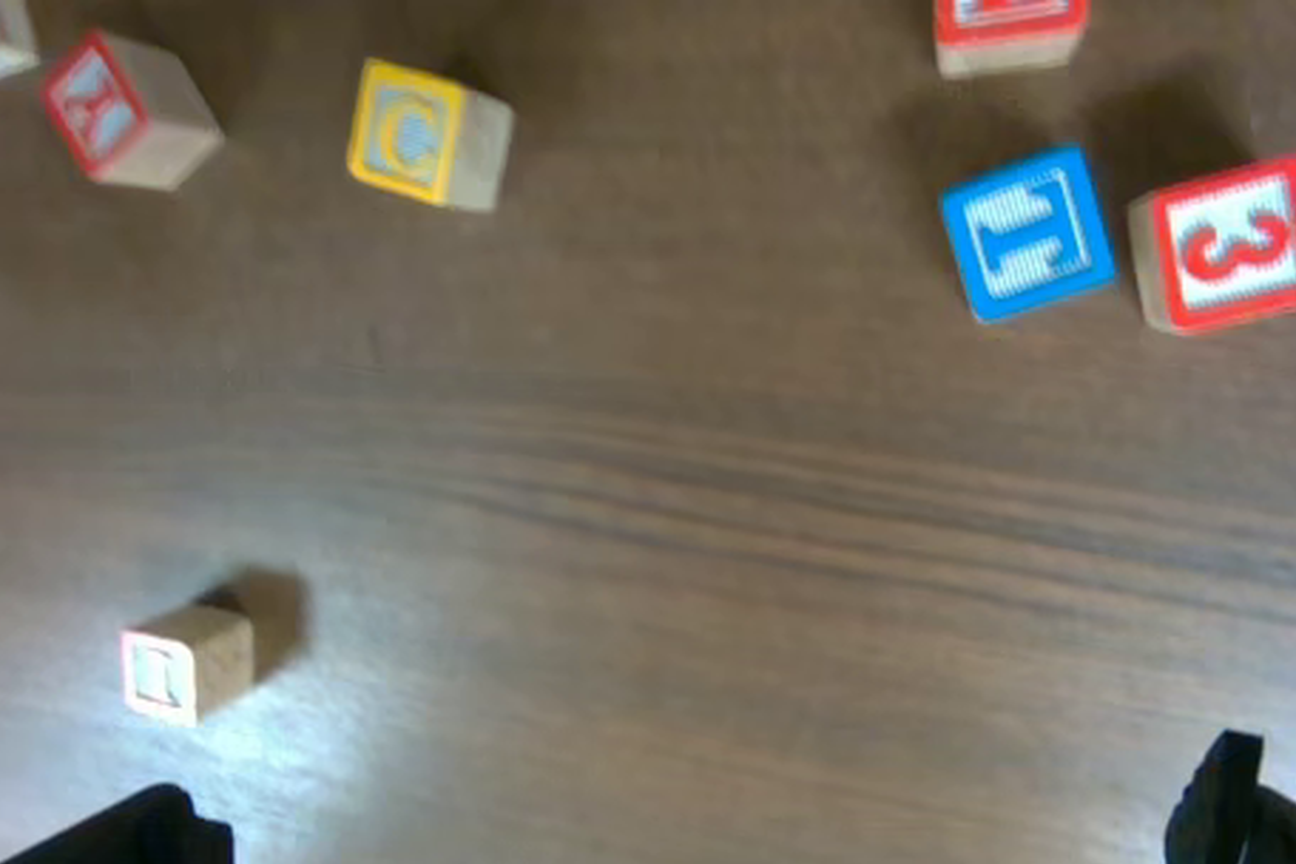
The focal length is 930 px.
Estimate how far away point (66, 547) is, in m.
0.357
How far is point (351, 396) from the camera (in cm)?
30.2
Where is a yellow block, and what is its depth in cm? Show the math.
Position in the image: (410, 103)
Endpoints: (393, 192), (418, 72)
Size in pixels = sqrt((418 - 393)^2 + (192 - 72)^2) = 123 px
Physical size ≈ 3.1 cm
Distance = focal length * physical size / size in pixels = 930 * 3.1 / 123 = 23.4 cm
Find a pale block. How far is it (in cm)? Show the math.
Position in the image: (189, 652)
Endpoints: (189, 606), (189, 726)
Size in pixels = 726 - 606 = 120 px
Physical size ≈ 4.3 cm
Distance = focal length * physical size / size in pixels = 930 * 4.3 / 120 = 33.3 cm
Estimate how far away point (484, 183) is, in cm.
26.1
